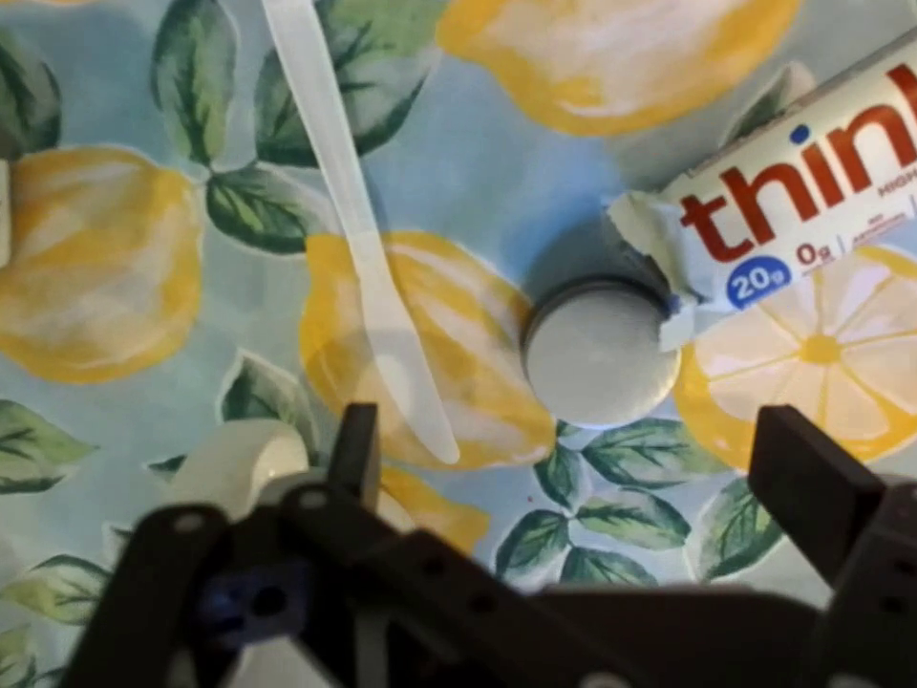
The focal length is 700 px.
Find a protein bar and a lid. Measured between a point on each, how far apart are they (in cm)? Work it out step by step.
Protein bar: pixel (845, 161), depth ≈ 15.8 cm
Lid: pixel (603, 353), depth ≈ 19.5 cm
Gap in the image plane ≈ 6.3 cm
Depth gap = 19.5 − 15.8 = 3.7 cm
Distance = √(gap in the image plane² + depth gap²) = √(6.3² + 3.7²) = 7.3 cm
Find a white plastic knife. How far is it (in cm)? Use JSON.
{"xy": [358, 219], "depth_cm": 19.2}
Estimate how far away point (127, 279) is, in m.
0.204
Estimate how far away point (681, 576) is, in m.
0.236
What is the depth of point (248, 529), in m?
0.115
